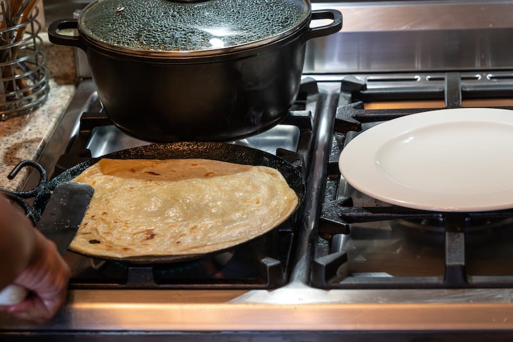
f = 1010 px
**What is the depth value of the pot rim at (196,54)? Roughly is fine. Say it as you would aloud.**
one hundred eight centimetres

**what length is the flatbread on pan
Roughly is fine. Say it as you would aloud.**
twenty-two centimetres

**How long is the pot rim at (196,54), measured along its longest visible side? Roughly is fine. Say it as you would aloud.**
twenty-three centimetres

